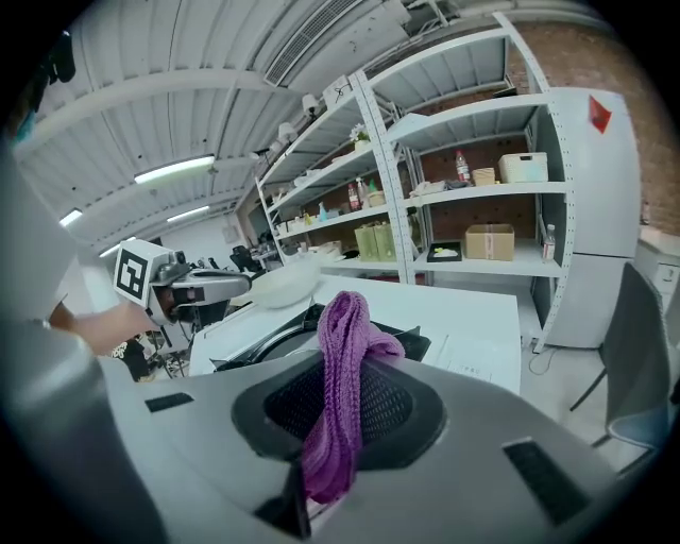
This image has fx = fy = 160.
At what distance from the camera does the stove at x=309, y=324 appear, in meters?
0.240 meters.
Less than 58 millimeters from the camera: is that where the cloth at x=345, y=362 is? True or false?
False.
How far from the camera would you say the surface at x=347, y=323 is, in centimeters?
9.8 centimeters.
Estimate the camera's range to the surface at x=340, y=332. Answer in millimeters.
95 millimeters.
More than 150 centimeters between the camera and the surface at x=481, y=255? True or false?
False.
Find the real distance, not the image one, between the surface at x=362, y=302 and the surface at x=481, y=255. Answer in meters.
1.065 meters.
